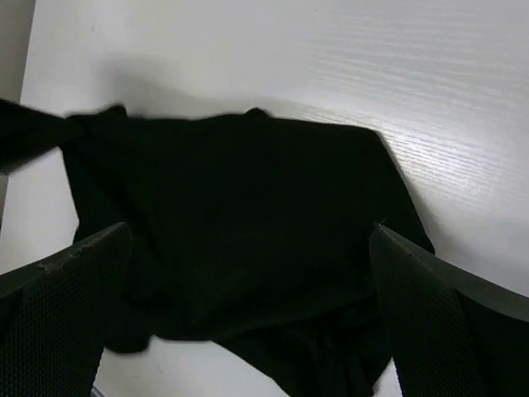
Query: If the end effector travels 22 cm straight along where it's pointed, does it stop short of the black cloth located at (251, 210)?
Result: nope
